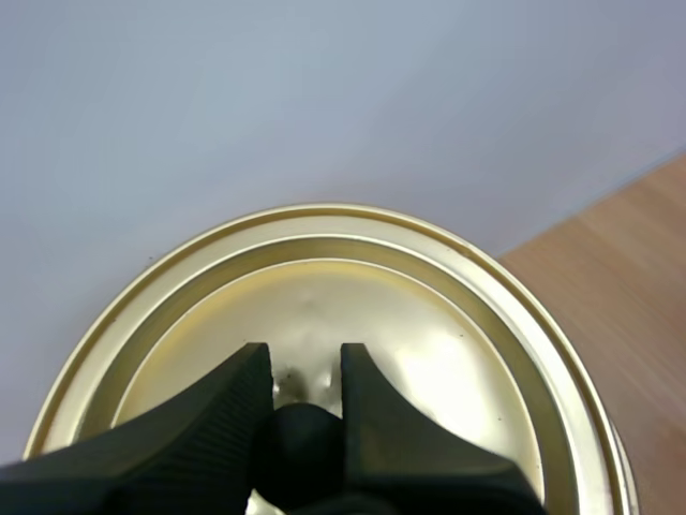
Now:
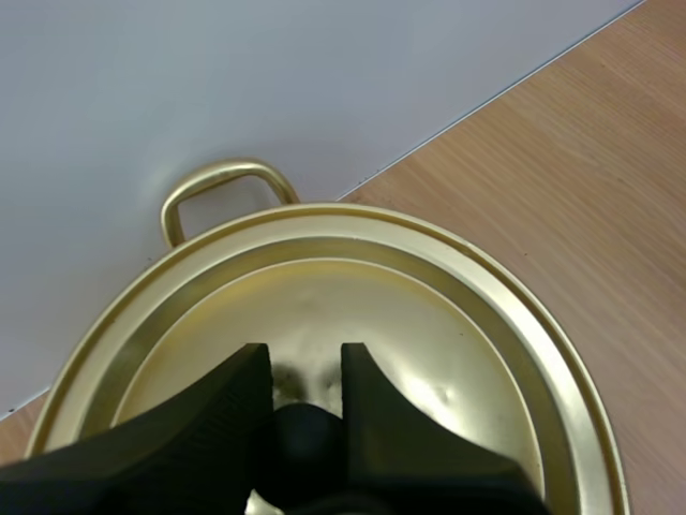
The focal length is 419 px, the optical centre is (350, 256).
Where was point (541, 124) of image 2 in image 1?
[612, 249]
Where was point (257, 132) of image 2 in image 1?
hidden
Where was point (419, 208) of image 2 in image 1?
hidden
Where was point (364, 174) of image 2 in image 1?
hidden
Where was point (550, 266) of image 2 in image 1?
[619, 363]
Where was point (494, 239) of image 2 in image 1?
[572, 336]
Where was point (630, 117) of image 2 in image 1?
out of view
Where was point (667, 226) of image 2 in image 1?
out of view
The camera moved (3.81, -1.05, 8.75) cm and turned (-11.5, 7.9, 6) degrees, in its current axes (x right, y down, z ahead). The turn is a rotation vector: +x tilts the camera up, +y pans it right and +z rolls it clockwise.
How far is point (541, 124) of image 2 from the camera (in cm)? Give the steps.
Same point in image 1: (612, 249)
Lens distortion: small
With the camera's turn undone = (612, 249) rotated by (11.5, -7.9, -6) degrees = (537, 143)
Parallax in y = 143 - 124 = 19 px
Pixels from centre = 143 - 256 = -113 px
Depth = (focal length * move down - pixels from centre * move ahead) / parallax = (419 * (-1.05) - (-113) * 8.75) / 19 = (-439.95 - (-988.75)) / 19 = 548.8 / 19 = 28.9 cm
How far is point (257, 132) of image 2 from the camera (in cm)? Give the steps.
Same point in image 1: hidden, so can't triangulate
Estimated depth ≈ 16.9 cm
